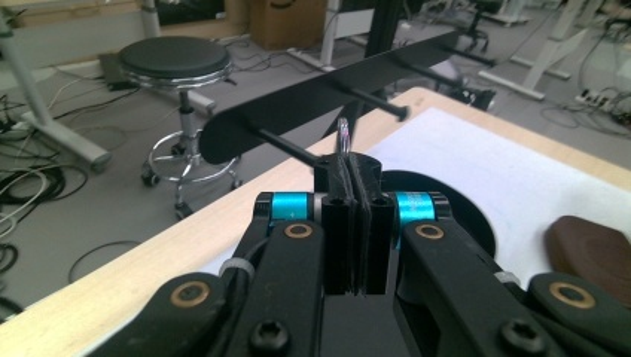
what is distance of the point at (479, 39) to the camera 121.5in
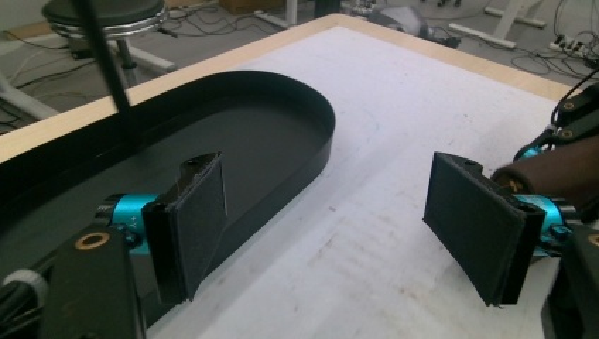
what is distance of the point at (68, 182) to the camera 9.2in
